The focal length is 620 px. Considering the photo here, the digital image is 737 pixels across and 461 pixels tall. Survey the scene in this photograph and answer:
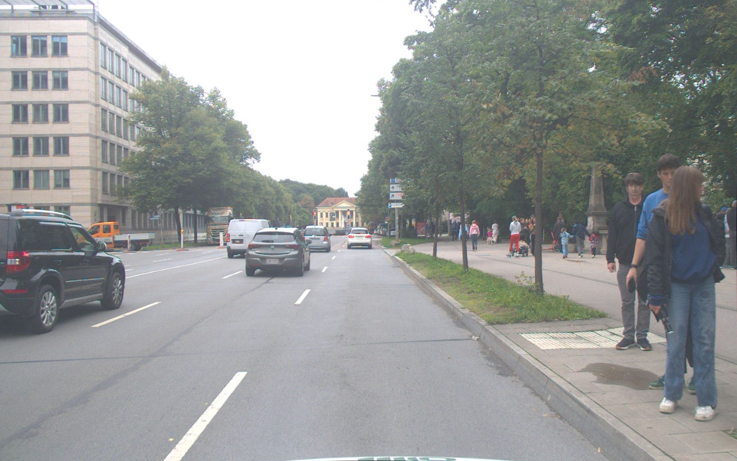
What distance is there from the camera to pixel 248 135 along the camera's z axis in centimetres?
7738

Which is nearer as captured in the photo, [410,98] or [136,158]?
[410,98]

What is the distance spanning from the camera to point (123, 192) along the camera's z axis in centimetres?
6291

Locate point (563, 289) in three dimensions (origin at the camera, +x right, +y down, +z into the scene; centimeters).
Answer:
(365, 115, 1199)

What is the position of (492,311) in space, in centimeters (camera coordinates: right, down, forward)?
(182, 125, 960)

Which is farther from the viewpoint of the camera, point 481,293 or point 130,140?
point 130,140

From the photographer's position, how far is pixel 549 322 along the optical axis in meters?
8.39

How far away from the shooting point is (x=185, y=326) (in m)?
9.33

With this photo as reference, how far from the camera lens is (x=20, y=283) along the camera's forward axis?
822 centimetres

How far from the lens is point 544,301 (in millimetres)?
9263

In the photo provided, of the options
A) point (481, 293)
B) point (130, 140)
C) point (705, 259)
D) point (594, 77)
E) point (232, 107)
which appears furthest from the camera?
point (232, 107)

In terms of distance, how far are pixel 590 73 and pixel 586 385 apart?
6547 mm

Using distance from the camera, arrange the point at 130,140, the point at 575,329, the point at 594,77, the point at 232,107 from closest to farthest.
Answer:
the point at 575,329
the point at 594,77
the point at 130,140
the point at 232,107

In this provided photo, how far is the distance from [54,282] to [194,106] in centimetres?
5589

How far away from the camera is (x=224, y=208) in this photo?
6421cm

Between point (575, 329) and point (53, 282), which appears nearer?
point (575, 329)

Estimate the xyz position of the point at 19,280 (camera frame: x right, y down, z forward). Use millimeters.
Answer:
(-4516, 649, 7875)

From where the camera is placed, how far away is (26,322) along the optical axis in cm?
811

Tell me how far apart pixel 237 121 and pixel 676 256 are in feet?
244

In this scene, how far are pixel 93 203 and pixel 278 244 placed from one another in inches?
1898

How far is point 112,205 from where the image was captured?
6662cm

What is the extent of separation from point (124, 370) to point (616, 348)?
5.31 metres

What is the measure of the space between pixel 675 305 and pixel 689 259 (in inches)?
13.3
